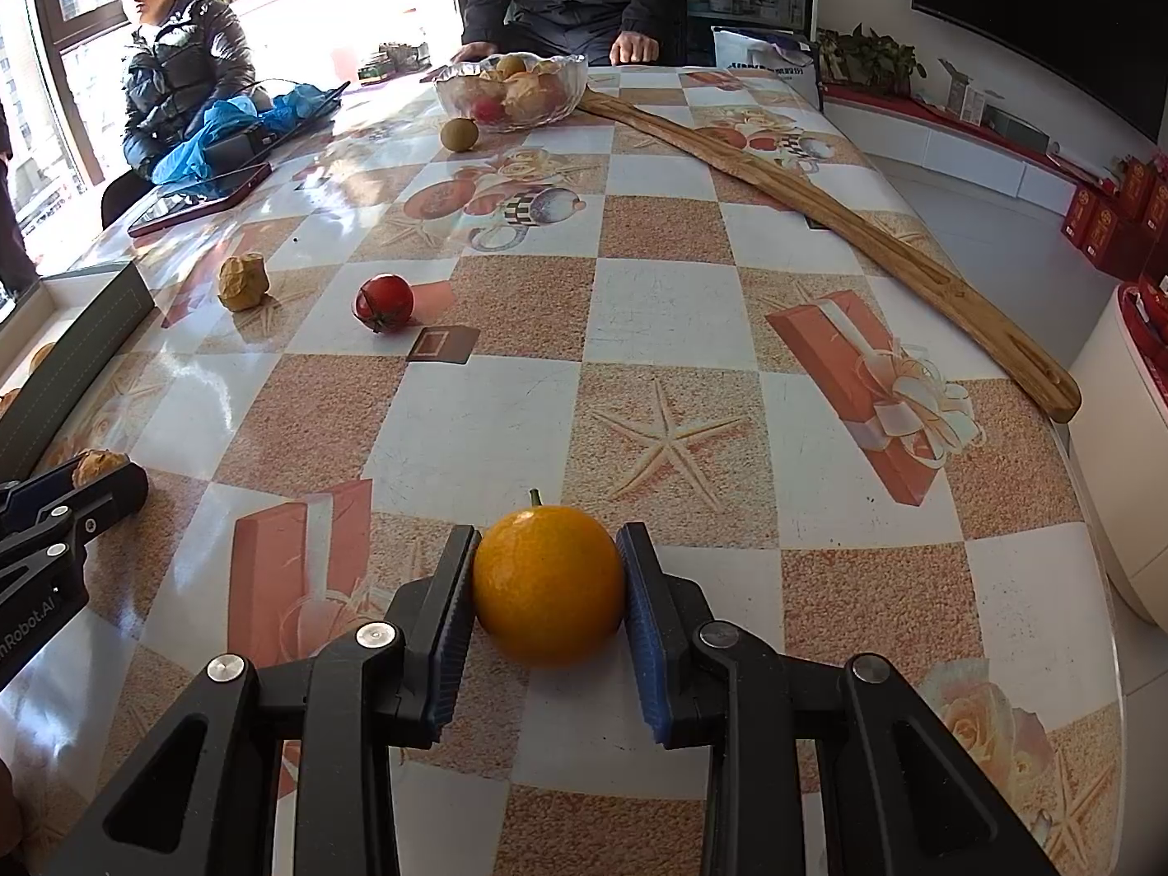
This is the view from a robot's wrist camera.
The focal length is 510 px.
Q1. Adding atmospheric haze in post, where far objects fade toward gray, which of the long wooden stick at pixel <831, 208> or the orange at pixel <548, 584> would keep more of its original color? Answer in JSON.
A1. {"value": "the orange"}

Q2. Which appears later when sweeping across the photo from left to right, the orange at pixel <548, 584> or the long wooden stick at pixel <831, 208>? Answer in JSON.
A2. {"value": "the long wooden stick"}

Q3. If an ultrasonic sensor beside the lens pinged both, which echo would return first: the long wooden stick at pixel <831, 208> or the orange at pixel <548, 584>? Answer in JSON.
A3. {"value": "the orange"}

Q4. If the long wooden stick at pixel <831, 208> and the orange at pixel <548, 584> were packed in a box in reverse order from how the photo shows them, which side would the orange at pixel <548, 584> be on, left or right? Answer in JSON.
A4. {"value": "right"}

